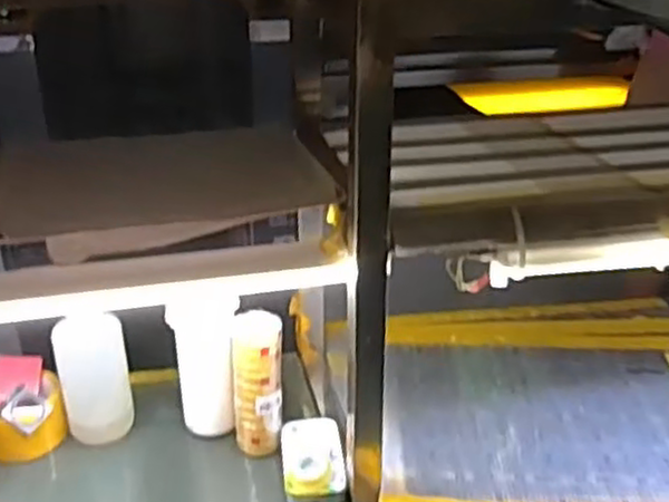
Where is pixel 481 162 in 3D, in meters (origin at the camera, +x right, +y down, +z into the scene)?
(0.144, -0.087, 0.780)

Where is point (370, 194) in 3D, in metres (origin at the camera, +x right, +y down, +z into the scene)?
(0.030, -0.046, 0.651)

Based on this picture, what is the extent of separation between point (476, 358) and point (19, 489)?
56.1 cm

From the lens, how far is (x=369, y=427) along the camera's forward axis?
763 mm

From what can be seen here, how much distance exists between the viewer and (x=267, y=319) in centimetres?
82.5

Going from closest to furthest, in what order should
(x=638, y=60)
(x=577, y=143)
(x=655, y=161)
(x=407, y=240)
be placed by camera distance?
(x=407, y=240) → (x=655, y=161) → (x=577, y=143) → (x=638, y=60)

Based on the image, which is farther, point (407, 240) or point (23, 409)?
point (23, 409)

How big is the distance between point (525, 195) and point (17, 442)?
58.1 centimetres

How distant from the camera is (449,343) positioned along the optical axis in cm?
104.6

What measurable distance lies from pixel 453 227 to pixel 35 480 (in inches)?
20.76

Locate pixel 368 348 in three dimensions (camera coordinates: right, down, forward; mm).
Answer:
(31, 88, 713)

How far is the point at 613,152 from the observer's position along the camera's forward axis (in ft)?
2.745

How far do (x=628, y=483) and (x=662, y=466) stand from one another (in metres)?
0.054

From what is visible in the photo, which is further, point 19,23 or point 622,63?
point 622,63

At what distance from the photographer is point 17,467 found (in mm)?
837

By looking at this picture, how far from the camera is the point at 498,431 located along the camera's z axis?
912 mm

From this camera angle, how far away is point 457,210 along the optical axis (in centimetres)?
70.1

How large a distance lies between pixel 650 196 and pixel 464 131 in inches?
9.80

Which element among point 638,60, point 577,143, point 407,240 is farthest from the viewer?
point 638,60

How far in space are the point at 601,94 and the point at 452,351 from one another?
1.169 metres

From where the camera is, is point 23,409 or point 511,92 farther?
point 511,92

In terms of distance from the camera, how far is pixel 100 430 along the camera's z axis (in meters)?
0.876

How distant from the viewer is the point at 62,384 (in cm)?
84.9
